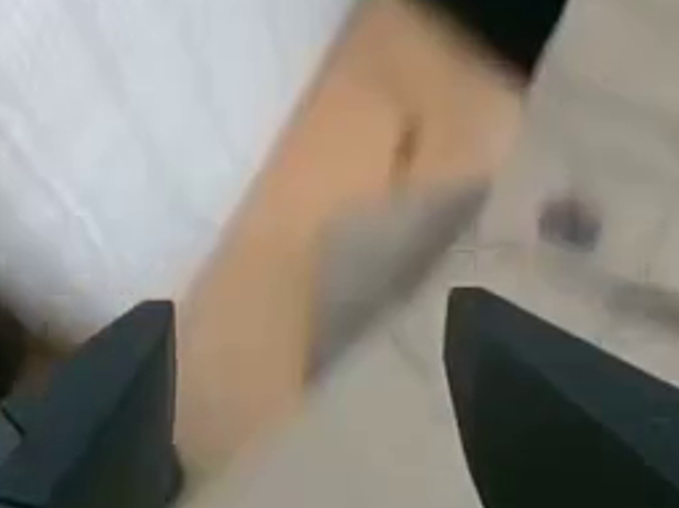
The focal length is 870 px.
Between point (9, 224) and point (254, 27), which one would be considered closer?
point (9, 224)

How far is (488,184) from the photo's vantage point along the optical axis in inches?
12.48

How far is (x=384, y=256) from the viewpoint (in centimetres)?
30.8

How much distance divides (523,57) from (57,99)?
8.19 inches

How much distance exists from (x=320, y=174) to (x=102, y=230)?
118 millimetres

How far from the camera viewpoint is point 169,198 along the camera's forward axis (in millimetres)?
256

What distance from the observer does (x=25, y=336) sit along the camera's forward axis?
255mm

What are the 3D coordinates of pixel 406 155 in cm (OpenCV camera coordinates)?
(2.4, -3.7, 32.7)

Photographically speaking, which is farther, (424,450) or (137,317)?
(424,450)

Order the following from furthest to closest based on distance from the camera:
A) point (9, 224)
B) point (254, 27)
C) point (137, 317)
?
1. point (254, 27)
2. point (9, 224)
3. point (137, 317)

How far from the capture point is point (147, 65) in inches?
8.48

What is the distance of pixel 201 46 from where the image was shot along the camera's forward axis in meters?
0.240

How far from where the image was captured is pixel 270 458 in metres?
0.278

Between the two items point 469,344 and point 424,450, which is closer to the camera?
point 469,344

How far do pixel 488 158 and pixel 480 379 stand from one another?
0.765ft

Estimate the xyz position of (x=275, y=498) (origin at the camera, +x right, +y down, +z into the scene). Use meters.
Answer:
(-0.021, 0.075, 0.272)

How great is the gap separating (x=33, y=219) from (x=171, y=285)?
91 mm

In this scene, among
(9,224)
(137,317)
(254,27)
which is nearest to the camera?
(137,317)

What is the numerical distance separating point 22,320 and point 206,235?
0.075 meters

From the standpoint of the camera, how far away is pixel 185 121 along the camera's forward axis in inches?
9.77

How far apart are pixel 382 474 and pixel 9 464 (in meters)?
0.220

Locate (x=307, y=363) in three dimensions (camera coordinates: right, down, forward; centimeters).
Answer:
(-1.2, 3.6, 29.2)

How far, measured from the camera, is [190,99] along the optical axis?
0.803 feet
